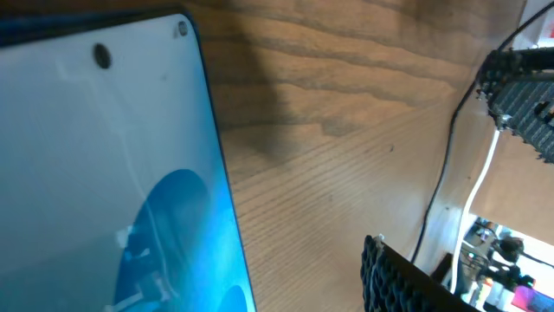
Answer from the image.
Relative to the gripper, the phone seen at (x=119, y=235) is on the left.
